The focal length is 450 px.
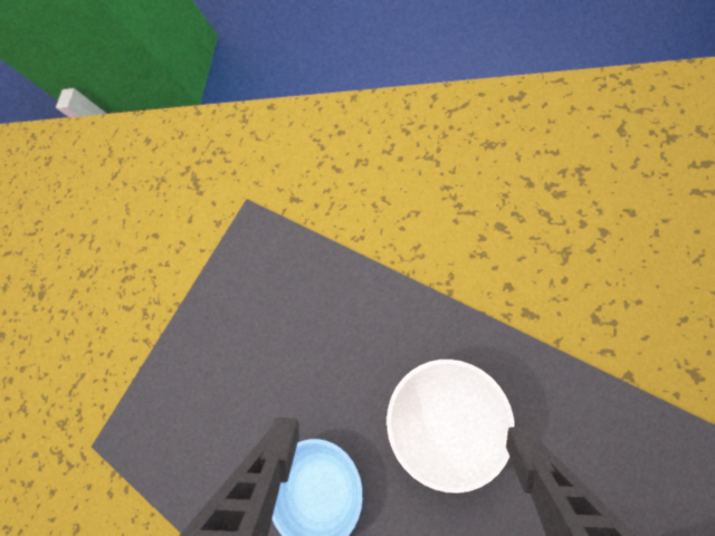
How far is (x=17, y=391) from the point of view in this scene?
522 millimetres

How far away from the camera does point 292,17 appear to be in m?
1.741

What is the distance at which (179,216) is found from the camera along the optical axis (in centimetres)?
53.3

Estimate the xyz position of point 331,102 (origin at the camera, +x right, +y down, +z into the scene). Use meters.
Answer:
(-0.031, -0.193, 0.521)

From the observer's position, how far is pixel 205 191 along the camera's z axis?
0.533 metres

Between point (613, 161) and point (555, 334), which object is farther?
point (613, 161)

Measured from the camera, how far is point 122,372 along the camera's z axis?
0.488 meters

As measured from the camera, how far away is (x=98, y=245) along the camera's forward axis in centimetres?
55.6

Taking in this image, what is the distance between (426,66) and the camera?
1490mm

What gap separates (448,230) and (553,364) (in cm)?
15.1

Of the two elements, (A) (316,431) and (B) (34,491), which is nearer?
(A) (316,431)

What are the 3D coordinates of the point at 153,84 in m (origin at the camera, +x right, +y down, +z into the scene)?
(-0.751, -0.677, 1.644)

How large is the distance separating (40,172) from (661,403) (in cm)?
77.5

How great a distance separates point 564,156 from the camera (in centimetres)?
42.1

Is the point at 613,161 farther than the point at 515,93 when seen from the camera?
No

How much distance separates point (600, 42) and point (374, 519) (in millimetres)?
1490

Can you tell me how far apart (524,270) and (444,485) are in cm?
19.3
